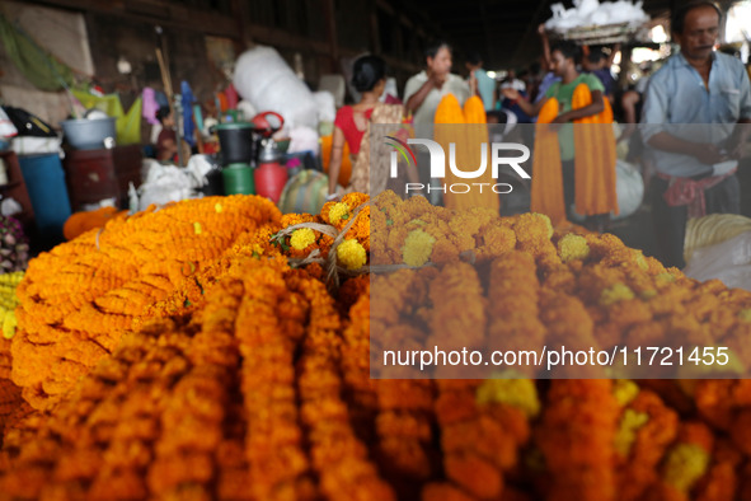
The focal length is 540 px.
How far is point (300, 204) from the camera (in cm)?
329.3
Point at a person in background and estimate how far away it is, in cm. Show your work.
Location: (568, 115)
Edge pixels: (558, 43), (588, 226)
Span in pixels = √((588 - 558)² + (226 - 43)²) = 185 px
Physical span ≈ 120.7 cm
Distance from the camera = focal length × physical span / span in pixels = 540 × 120.7 / 185 = 352.3 cm
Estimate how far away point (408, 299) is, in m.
1.162
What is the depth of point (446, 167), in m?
1.233
